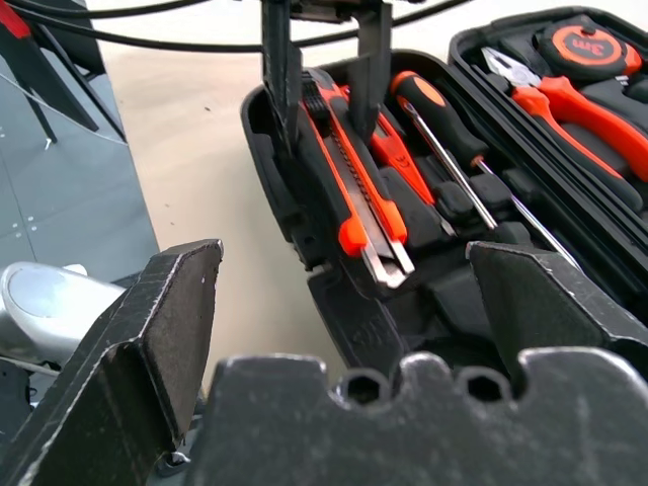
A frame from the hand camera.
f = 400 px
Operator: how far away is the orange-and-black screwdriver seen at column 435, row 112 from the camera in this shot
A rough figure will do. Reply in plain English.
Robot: From where the picture was taken, the orange-and-black screwdriver seen at column 435, row 112 is about 24 cm away.
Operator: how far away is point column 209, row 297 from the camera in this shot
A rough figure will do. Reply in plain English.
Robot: From where the picture was taken, point column 209, row 297 is about 9 cm away.
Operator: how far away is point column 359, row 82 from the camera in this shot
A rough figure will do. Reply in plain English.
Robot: From where the picture was taken, point column 359, row 82 is about 21 cm away.
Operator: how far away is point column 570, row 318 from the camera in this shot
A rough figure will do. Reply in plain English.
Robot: From where the picture was taken, point column 570, row 318 is about 7 cm away.
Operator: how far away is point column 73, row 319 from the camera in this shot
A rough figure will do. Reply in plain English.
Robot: From where the picture was taken, point column 73, row 319 is about 33 cm away.
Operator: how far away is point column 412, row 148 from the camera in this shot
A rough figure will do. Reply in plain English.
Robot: From where the picture was taken, point column 412, row 148 is about 24 cm away.
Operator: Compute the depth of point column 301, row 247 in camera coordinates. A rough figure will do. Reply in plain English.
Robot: As far as I can tell, point column 301, row 247 is 18 cm from the camera.
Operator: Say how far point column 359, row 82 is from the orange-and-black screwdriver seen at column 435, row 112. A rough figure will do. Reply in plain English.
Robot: The vector from point column 359, row 82 to the orange-and-black screwdriver seen at column 435, row 112 has a length of 5 cm.
